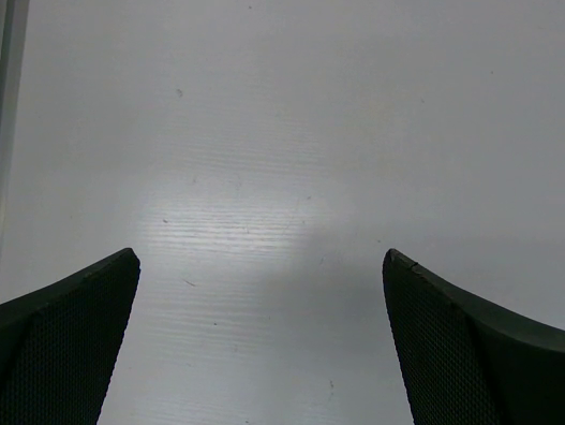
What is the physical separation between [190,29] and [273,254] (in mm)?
220

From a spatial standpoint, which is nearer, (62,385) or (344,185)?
(62,385)

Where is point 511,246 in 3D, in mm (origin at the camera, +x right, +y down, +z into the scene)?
(191, 28, 353)

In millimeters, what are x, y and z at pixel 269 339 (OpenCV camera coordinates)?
(-11, 107, 356)

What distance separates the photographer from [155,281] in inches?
14.35

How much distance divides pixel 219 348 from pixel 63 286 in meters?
0.270

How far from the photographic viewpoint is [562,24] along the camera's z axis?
36.8 centimetres

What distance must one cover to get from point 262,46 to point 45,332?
341mm

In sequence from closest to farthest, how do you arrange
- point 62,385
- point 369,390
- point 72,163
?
point 62,385 → point 369,390 → point 72,163

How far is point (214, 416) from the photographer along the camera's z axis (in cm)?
35.2

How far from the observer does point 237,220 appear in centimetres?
36.6

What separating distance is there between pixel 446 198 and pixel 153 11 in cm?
31.5

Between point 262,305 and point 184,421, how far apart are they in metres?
0.117

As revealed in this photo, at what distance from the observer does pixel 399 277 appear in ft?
0.419

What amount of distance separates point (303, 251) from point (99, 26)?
0.284m

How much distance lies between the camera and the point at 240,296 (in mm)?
360

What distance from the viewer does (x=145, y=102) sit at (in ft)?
1.246

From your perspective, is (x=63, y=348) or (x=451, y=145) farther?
(x=451, y=145)

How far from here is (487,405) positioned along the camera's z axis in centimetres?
7.6

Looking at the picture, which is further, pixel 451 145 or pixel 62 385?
pixel 451 145

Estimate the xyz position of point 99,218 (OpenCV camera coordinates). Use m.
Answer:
(-0.164, 0.005, 0.372)

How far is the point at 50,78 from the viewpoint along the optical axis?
1.269ft

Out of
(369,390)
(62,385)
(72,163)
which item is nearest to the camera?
(62,385)
